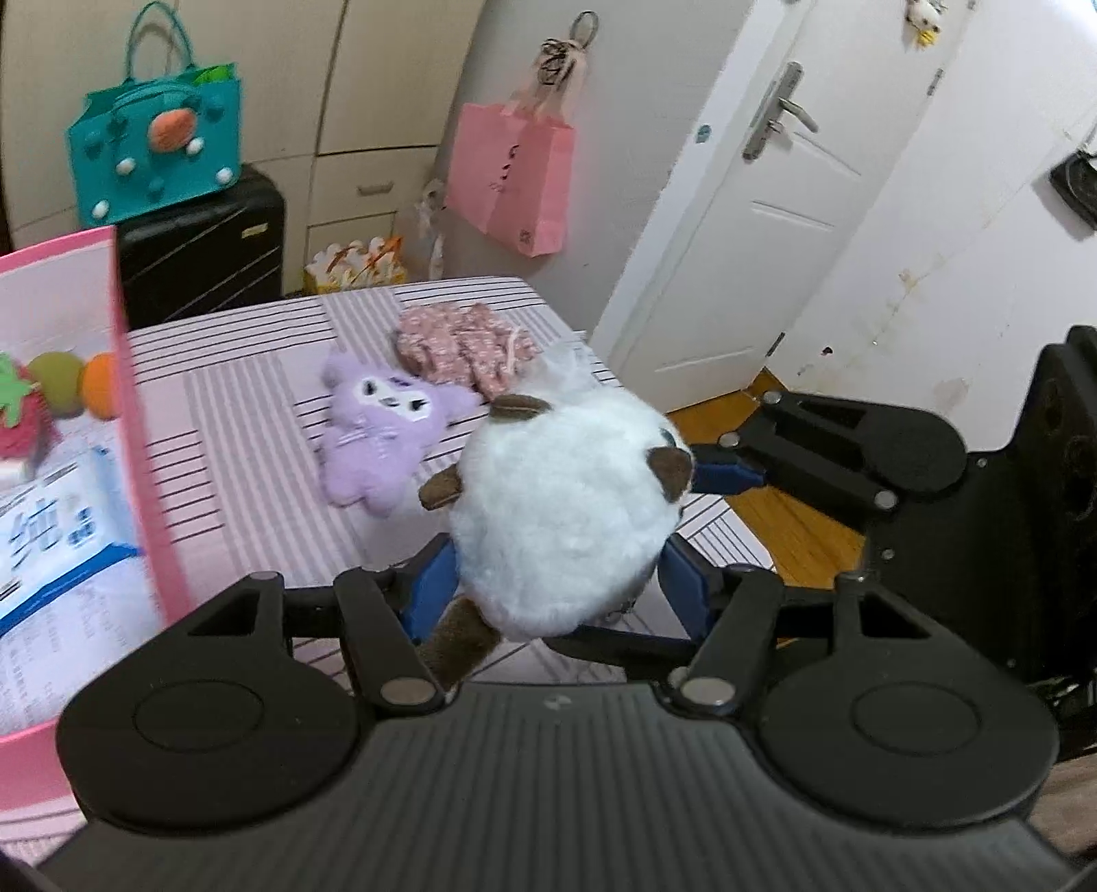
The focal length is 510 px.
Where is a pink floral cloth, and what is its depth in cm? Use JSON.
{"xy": [443, 342], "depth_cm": 35.7}
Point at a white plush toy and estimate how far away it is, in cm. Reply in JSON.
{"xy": [565, 493], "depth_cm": 13.2}
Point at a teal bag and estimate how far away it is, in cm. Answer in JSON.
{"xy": [192, 106], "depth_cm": 50.6}
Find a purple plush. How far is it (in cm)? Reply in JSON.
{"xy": [386, 416], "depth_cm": 29.5}
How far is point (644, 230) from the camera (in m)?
0.838
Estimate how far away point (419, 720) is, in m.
0.052
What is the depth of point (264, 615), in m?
0.076
